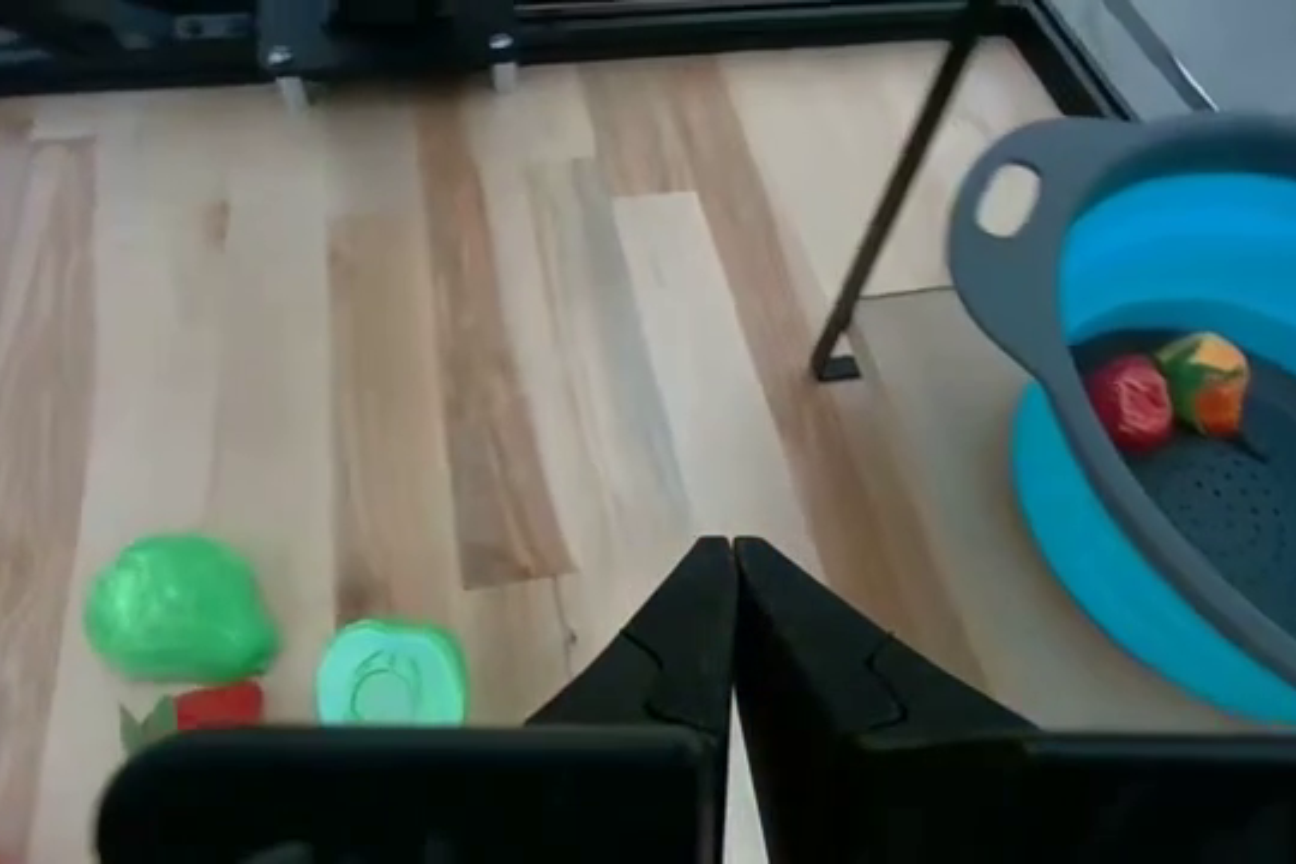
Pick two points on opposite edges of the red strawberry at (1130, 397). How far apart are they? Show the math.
True size ≈ 3.0 cm
Edges: (1112, 360), (1154, 444)
Size in pixels = √((1154 − 1112)² + (444 − 360)²) = 94 px
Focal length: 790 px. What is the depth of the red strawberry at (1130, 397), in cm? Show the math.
Distance = focal length × true size ÷ size in pixels = 790 × 3.0 ÷ 94 = 25.2 cm
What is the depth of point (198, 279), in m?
0.339
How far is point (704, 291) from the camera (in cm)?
35.8
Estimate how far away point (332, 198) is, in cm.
36.8
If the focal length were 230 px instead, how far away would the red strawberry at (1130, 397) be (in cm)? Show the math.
Distance = focal length × true size ÷ size in pixels = 230 × 3.0 ÷ 94 = 7.3 cm
